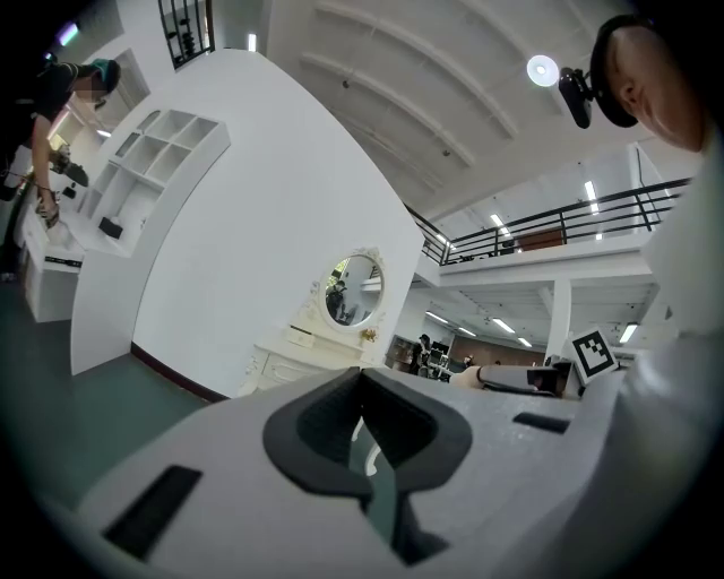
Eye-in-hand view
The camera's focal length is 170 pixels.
<question>Between the point at x=255, y=376 and the point at x=354, y=216, how much farther out is the latter?
a: 1.45 meters
b: 0.72 meters
c: 2.94 meters
d: 5.94 meters</question>
<answer>b: 0.72 meters</answer>
<question>which of the point at x=509, y=192 and the point at x=351, y=273 does the camera see from farther away
a: the point at x=351, y=273
b: the point at x=509, y=192</question>
<answer>b: the point at x=509, y=192</answer>
<question>How far off is the point at x=361, y=269 from whoever took this picture?
a: 1.38 meters
b: 2.78 meters</question>
<answer>a: 1.38 meters</answer>
<question>I need the depth offset of the point at x=425, y=234 relative to the point at x=342, y=328, please.
a: 6.29 meters
b: 3.07 meters
c: 0.73 meters
d: 1.50 meters</question>
<answer>b: 3.07 meters</answer>
<question>Distance from the point at x=255, y=376 to the point at x=361, y=269?
a: 1.04 meters
b: 1.95 meters</question>
<answer>a: 1.04 meters</answer>
<question>Report the point-to-point distance between the point at x=351, y=273 and the point at x=425, y=234.
a: 3.72 meters
b: 1.97 meters</question>
<answer>a: 3.72 meters</answer>
<question>Estimate the real-world distance between the point at x=354, y=216 and the point at x=509, y=192.
a: 6.40 meters
b: 9.56 meters
c: 14.28 meters
d: 21.33 meters</question>
<answer>a: 6.40 meters</answer>
